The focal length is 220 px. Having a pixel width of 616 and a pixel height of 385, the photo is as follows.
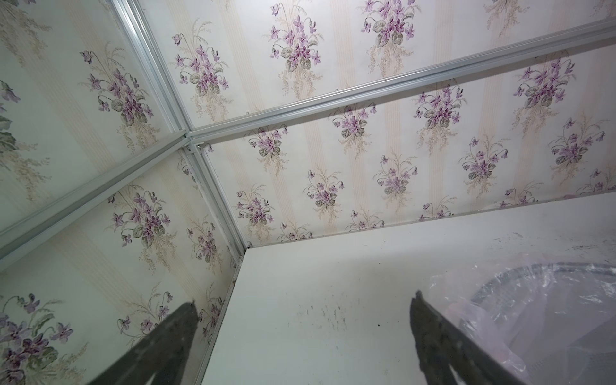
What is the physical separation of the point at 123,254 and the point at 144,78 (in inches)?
13.65

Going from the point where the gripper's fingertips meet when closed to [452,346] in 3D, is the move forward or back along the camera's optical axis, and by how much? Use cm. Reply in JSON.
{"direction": "back", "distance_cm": 2.5}

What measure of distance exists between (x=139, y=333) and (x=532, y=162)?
0.987 metres

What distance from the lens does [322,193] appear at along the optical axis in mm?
652

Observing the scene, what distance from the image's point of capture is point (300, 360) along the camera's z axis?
0.420 meters

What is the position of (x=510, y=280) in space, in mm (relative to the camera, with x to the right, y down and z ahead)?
(182, 75, 190)

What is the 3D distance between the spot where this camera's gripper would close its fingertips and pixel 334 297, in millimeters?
463

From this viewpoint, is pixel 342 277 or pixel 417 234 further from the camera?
pixel 417 234

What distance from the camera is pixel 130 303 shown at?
1.214 ft

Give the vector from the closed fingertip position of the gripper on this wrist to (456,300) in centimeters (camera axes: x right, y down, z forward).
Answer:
(13.2, 3.9, 9.2)

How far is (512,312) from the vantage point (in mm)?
169

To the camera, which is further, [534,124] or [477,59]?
[534,124]

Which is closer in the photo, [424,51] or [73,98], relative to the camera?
[73,98]

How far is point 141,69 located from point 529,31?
2.744 feet

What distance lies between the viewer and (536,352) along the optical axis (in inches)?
6.98

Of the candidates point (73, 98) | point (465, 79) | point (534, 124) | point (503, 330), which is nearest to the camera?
point (503, 330)

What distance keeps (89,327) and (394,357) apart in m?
0.488

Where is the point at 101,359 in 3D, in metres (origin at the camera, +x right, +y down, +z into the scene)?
(-0.297, 0.233, 0.316)

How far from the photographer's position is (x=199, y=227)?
568 mm

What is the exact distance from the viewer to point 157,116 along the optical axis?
1.595 ft

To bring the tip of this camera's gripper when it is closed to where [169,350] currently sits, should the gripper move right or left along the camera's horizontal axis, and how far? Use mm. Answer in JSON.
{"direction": "left", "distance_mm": 47}

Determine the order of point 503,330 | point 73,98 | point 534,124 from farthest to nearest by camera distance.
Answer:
1. point 534,124
2. point 73,98
3. point 503,330

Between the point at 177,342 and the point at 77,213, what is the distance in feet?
1.105

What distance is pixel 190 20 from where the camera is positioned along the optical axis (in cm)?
46.4

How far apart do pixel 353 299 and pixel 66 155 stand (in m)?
0.568

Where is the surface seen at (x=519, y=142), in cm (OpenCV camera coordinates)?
(56.8, -11.8, 57.0)

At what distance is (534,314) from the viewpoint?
171 millimetres
